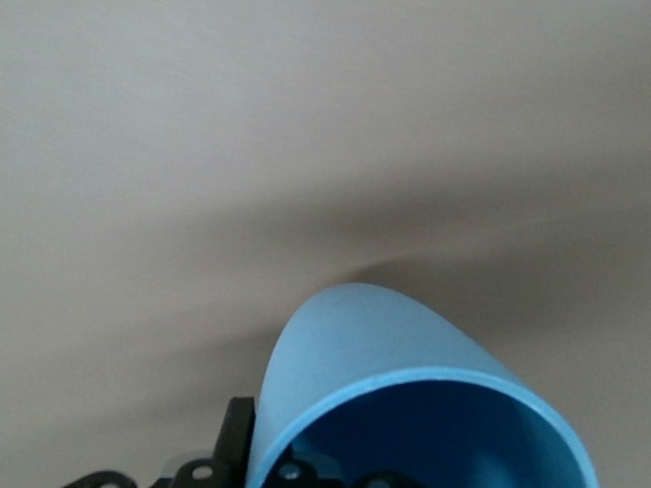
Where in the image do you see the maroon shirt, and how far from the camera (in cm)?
No maroon shirt in view, so I can't say.
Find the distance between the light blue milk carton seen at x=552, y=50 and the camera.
The camera can't see the light blue milk carton from here.
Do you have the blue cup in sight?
Yes
